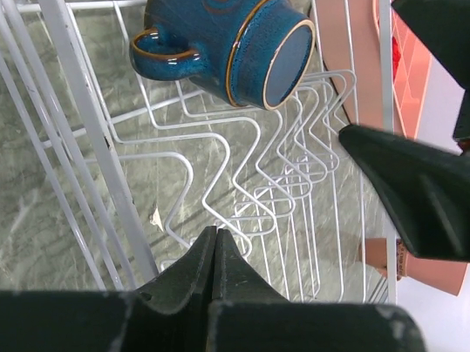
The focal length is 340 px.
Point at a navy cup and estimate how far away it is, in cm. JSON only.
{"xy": [237, 39], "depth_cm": 16.4}
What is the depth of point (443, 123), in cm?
66.9
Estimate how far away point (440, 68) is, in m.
0.64
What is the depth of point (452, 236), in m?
0.15
